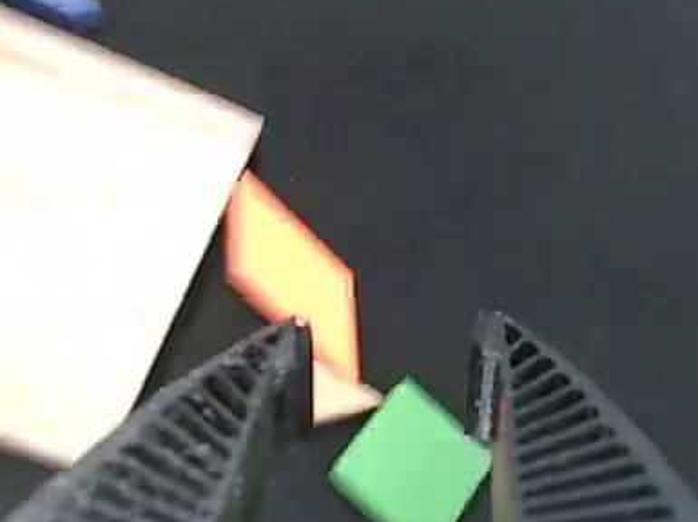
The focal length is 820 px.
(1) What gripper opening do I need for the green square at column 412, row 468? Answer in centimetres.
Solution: 3.7 centimetres.
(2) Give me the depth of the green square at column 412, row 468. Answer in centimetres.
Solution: 23.4 centimetres.
